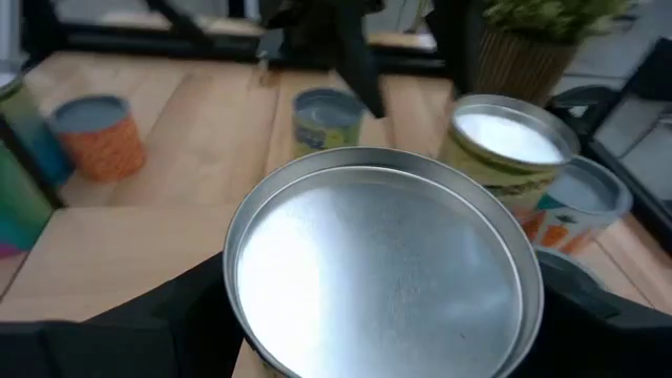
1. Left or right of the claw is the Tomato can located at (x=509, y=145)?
Right.
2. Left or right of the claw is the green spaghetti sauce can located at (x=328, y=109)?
Left.
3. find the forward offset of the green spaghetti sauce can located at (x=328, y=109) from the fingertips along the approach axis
209 millimeters.
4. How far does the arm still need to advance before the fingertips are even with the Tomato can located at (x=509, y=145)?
81 millimeters.
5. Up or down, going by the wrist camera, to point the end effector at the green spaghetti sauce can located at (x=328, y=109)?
Up.
